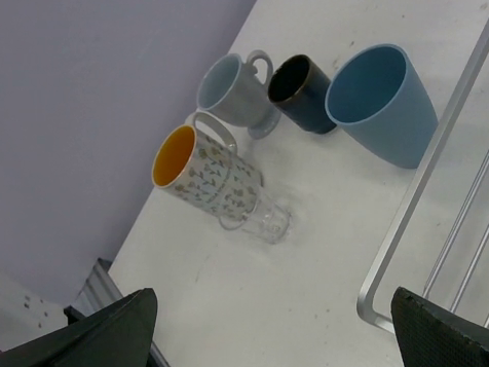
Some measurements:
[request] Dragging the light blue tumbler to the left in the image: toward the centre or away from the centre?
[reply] Toward the centre.
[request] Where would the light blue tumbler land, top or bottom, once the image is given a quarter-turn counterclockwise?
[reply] Top.
